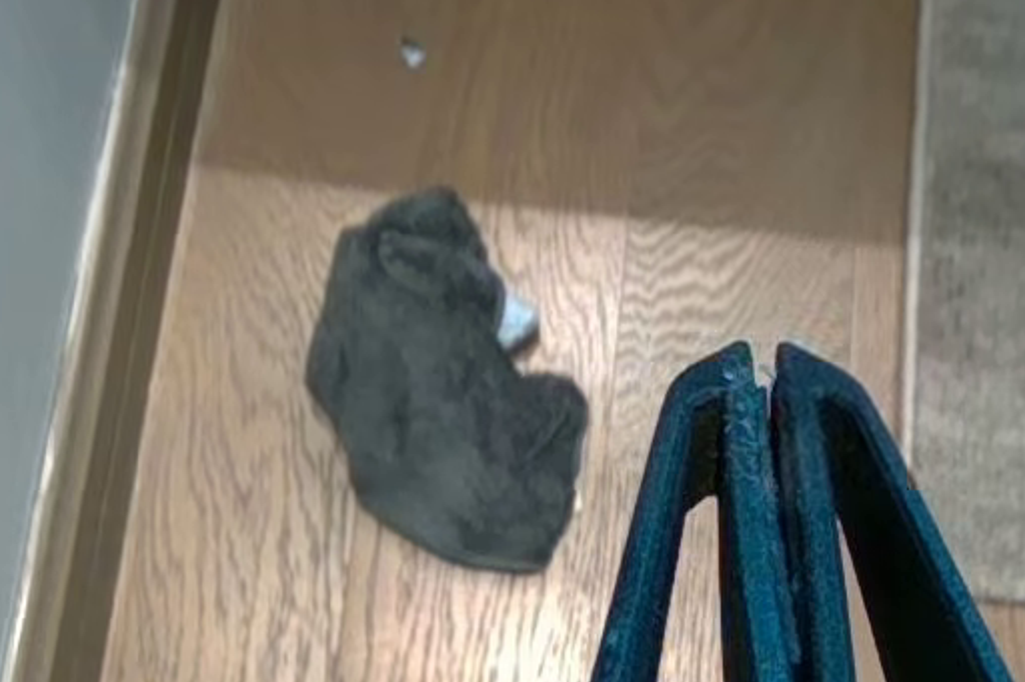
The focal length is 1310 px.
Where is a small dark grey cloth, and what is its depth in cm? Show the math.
Location: (459, 429)
Edges: (340, 238), (543, 563)
Size in pixels = sqrt((543 - 340)^2 + (563 - 238)^2) = 383 px
Physical size ≈ 19.1 cm
Depth = focal length * physical size / size in pixels = 1310 * 19.1 / 383 = 65.3 cm
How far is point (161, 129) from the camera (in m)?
0.672
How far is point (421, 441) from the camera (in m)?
0.645
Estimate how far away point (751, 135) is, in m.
0.729
